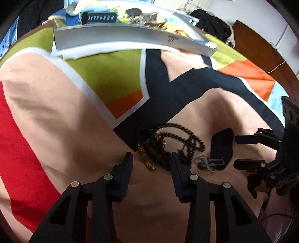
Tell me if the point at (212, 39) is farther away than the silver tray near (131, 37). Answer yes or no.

yes

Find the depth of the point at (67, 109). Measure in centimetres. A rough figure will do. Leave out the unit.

10

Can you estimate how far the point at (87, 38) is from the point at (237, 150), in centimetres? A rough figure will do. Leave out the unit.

32

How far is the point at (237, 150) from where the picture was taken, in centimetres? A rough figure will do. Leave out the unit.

18

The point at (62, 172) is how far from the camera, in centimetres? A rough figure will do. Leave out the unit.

8

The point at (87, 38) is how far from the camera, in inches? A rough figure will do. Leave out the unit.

4

